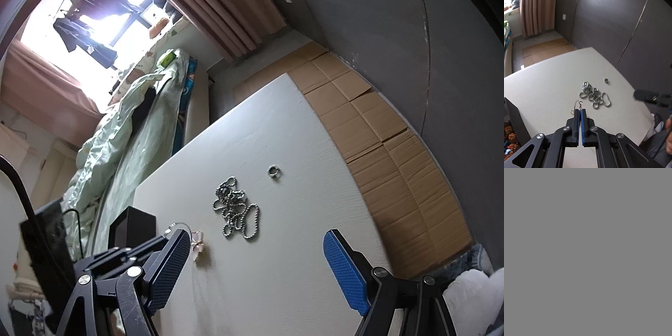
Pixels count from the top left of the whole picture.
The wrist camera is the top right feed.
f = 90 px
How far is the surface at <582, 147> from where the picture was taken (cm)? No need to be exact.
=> Roughly 13 centimetres from the viewpoint.
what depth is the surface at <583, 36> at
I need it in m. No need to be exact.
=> The depth is 0.84 metres.
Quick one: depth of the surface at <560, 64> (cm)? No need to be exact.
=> Roughly 24 centimetres.
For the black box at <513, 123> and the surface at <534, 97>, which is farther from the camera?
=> The surface at <534, 97> is the farther one.
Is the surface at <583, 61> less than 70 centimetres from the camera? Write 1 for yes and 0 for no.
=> 1
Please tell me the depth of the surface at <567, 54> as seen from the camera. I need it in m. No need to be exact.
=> Around 0.27 metres.
